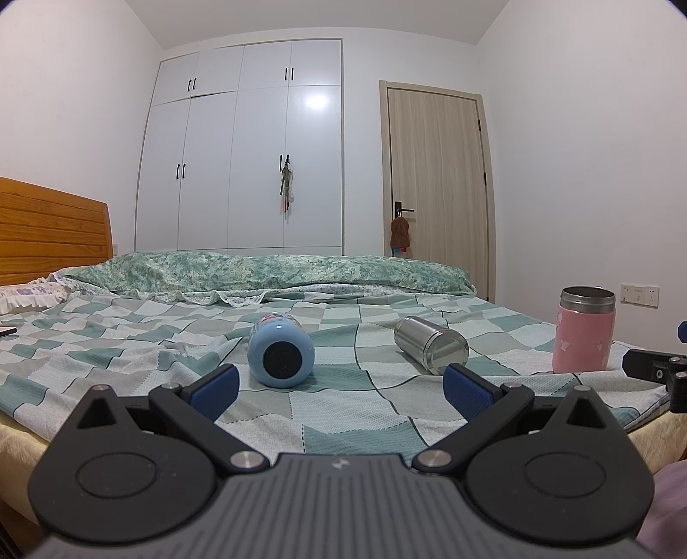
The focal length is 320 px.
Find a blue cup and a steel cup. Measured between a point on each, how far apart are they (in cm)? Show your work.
Blue cup: pixel (281, 351), depth ≈ 36.0 cm
Steel cup: pixel (432, 351), depth ≈ 39.5 cm
Offset across the image ≈ 18.4 cm
Depth offset = 39.5 − 36.0 = 3.5 cm
Total distance = √(offset across the image² + depth offset²) = √(18.4² + 3.5²) = 18.7 cm
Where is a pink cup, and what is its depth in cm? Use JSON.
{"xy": [585, 330], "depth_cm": 29.4}
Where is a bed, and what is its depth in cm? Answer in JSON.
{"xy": [344, 422], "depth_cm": 27.3}
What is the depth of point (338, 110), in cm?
225.5
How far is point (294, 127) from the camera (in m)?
2.250
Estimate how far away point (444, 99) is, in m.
2.281
